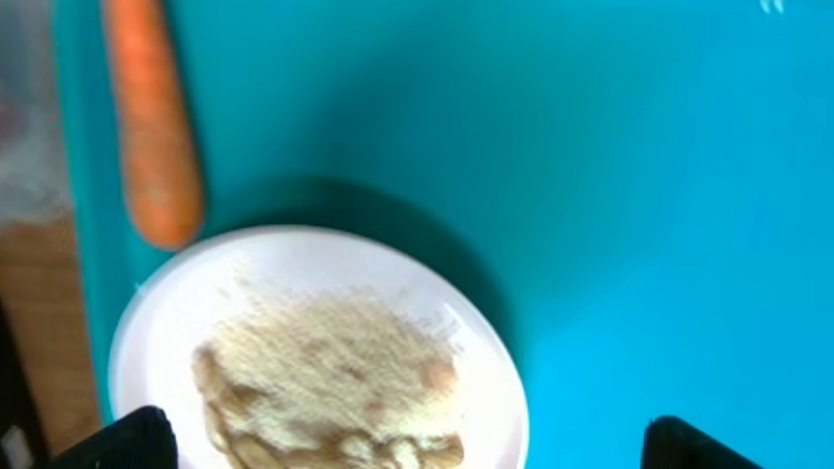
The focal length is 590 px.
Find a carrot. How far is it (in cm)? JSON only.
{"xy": [160, 160], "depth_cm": 21.9}
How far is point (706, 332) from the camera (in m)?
0.25
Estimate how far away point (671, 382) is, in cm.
25.8
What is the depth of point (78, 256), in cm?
27.0
